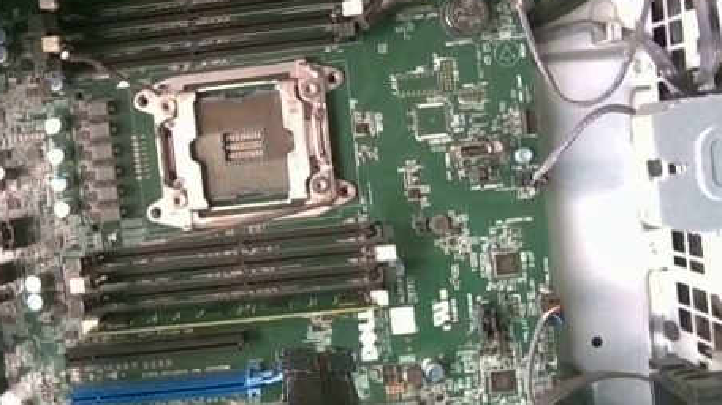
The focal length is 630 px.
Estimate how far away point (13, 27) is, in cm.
31.5
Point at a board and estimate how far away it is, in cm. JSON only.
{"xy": [431, 119], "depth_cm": 30.7}
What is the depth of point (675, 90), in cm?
26.8
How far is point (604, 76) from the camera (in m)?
0.318
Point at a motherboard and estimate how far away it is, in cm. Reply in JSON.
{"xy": [241, 174], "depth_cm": 30.9}
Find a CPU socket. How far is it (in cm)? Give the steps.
Position in the image: (241, 133)
Endpoints: (158, 155), (328, 135)
Apparent size = sqrt((328 - 158)^2 + (155 - 135)^2) = 171 px
Actual size ≈ 8.4 cm
Distance from the camera = focal length * actual size / apparent size = 630 * 8.4 / 171 = 30.9 cm
